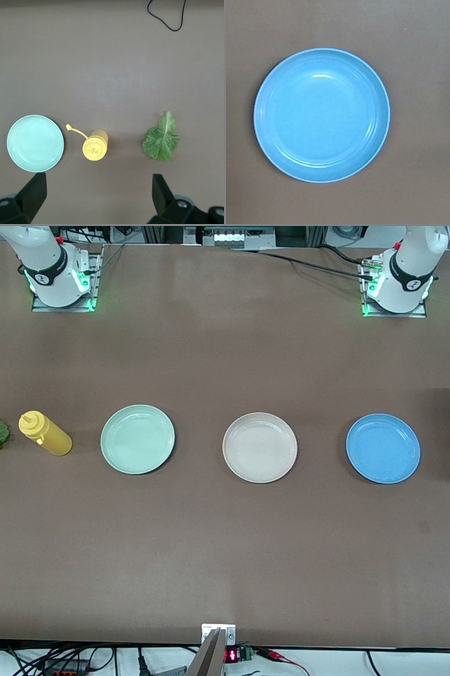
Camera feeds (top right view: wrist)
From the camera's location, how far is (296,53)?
0.562 m

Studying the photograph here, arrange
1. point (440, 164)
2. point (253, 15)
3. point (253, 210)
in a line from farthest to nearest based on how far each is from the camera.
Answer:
point (440, 164) > point (253, 210) > point (253, 15)

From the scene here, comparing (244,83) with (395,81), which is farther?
(395,81)

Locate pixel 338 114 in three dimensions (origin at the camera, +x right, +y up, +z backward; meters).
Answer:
(-0.001, -0.004, -0.580)

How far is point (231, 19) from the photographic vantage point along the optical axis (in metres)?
0.535

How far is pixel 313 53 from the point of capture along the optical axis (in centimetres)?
55.0

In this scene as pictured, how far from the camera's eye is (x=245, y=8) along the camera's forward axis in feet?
1.762

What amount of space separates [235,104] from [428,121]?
298 millimetres

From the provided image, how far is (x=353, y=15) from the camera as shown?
57.3 centimetres

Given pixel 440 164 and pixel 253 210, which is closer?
pixel 253 210

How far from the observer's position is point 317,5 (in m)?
0.559

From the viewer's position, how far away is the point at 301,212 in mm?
599

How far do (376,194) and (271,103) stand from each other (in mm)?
221

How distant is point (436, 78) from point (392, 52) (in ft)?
0.261

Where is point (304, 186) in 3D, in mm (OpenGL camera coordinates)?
(-54, -116, -594)

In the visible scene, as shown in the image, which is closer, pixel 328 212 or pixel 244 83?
pixel 244 83

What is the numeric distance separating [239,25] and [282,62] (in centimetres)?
8.4

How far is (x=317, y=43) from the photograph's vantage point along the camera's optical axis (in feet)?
1.860

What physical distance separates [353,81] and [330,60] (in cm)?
4.7

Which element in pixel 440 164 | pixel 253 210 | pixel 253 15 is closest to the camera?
pixel 253 15

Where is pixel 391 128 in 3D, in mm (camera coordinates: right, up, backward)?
(79, -25, -610)

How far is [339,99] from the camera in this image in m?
0.577

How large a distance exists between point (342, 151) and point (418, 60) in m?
0.178
